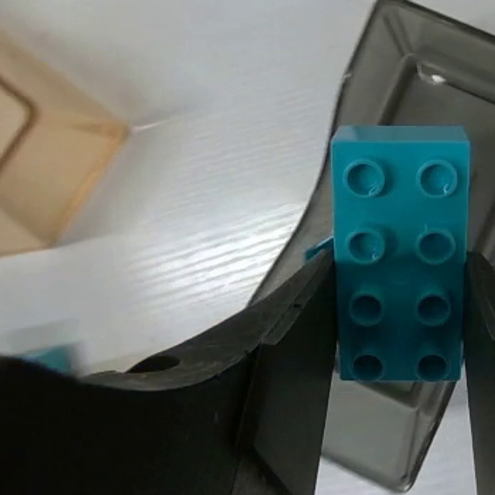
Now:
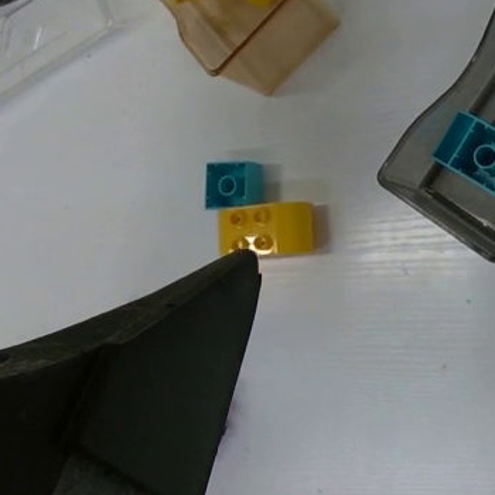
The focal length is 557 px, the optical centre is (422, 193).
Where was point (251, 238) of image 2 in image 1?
hidden
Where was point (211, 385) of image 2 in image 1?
on the gripper
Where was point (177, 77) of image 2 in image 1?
out of view
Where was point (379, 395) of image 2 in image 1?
out of view
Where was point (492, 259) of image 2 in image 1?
[394, 486]
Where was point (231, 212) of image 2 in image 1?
hidden
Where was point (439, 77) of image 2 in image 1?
[282, 187]
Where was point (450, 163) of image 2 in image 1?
hidden
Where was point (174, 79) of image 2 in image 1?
out of view
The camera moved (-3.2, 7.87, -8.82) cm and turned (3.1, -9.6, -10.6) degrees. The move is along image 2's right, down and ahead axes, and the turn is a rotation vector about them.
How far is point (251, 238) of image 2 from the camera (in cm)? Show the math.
In image 1: hidden, so can't triangulate
Depth ≈ 33.8 cm
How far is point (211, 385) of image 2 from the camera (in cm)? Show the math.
In image 1: it moves with the camera, so can't triangulate
Depth ≈ 11.8 cm
